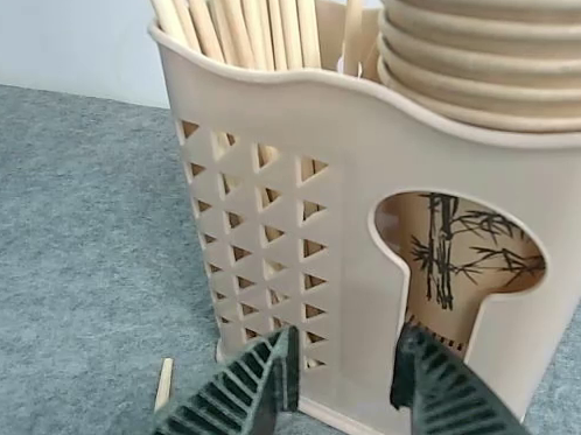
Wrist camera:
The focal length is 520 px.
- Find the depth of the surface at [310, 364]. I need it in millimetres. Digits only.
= 217
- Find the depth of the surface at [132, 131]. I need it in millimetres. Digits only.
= 453
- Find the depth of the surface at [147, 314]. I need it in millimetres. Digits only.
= 285
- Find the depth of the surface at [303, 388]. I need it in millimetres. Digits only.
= 230
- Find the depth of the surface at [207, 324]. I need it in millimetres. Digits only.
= 278
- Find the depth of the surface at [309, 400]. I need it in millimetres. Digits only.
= 232
